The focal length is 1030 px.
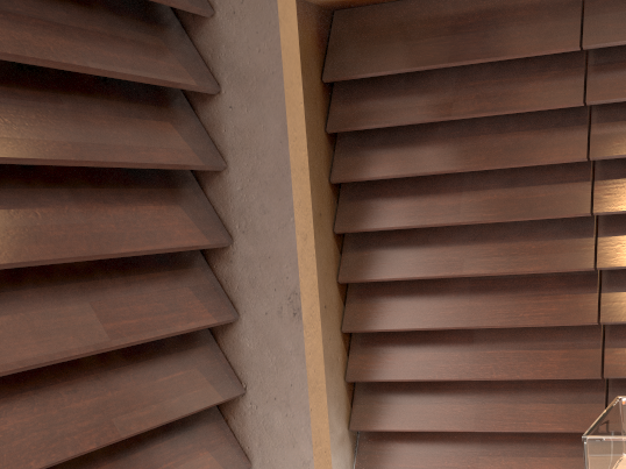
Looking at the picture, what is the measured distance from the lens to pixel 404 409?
3855 mm

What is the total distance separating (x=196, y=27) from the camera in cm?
264

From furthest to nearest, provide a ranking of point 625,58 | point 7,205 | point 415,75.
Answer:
point 415,75
point 625,58
point 7,205

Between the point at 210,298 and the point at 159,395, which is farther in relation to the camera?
the point at 210,298

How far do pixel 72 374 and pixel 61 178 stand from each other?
1.32ft

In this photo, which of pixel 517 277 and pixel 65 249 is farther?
pixel 517 277

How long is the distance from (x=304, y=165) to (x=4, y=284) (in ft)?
2.83

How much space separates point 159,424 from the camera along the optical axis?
2.28 meters

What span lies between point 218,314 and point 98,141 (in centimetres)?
56

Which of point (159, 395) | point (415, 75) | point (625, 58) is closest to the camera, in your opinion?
point (159, 395)

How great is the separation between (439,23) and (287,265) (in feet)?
5.20

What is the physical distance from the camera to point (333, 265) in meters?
3.91

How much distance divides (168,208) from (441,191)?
5.11 ft

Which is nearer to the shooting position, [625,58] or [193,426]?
[193,426]

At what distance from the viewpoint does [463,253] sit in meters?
3.73

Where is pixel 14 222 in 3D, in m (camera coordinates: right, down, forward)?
(-0.55, -0.02, 1.99)

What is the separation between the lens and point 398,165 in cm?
380

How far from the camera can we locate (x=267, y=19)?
8.38ft

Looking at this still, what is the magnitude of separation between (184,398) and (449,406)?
162 cm

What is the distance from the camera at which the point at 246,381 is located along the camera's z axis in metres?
2.62

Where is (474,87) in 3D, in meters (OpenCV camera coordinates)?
(0.58, -0.53, 3.70)

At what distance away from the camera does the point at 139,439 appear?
92.4 inches

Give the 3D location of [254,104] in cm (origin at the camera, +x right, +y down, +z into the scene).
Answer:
(-14, -32, 258)
